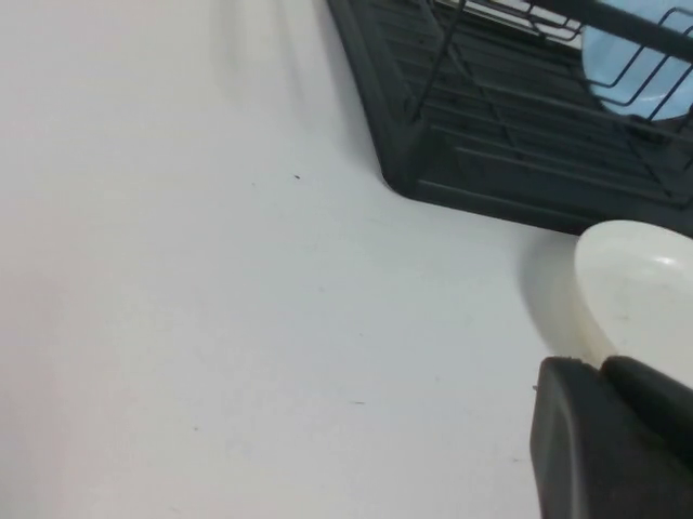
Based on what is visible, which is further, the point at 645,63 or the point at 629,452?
the point at 645,63

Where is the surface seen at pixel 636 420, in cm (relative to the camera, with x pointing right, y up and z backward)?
(4.1, -2.1, -9.2)

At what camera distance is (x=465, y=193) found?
0.372 m

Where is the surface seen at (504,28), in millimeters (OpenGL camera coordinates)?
(145, 212, -584)

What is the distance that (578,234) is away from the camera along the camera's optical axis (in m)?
0.406

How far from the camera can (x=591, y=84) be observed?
0.536 meters

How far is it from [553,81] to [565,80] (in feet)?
0.056

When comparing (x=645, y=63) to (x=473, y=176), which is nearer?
(x=473, y=176)

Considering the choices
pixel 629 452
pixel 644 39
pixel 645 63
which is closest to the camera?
pixel 629 452

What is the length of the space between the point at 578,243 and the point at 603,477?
0.327 metres

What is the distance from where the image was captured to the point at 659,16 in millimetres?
507

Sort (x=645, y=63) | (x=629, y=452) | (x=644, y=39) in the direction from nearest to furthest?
1. (x=629, y=452)
2. (x=644, y=39)
3. (x=645, y=63)

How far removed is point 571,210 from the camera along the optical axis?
15.70 inches

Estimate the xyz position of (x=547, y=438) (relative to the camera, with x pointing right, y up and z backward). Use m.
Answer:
(0.031, -0.026, -0.100)

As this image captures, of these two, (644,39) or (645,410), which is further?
(644,39)

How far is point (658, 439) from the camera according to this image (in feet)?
0.285

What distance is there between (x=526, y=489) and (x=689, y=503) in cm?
18.6

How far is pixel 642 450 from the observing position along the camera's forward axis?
83mm

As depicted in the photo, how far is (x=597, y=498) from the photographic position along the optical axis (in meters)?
0.071

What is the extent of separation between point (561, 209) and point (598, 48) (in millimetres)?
201

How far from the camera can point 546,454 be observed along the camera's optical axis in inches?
3.80

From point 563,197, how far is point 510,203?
1.47 inches
